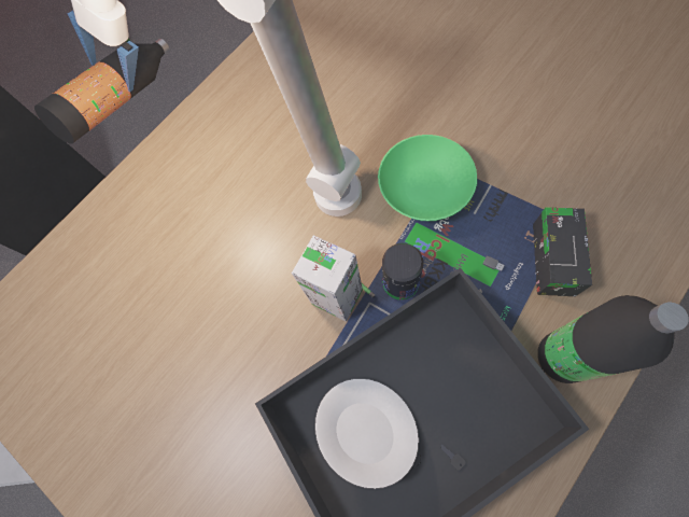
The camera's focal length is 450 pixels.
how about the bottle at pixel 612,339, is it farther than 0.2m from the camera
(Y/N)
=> Y
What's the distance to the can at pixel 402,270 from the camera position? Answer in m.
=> ~0.712m
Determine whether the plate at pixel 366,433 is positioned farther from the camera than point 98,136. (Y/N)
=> N
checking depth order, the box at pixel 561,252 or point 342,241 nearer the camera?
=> the box at pixel 561,252
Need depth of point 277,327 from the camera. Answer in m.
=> ~0.826m
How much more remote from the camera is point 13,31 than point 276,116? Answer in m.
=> ~1.196m
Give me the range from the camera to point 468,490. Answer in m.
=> ~0.704m
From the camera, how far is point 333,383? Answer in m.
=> ~0.778m
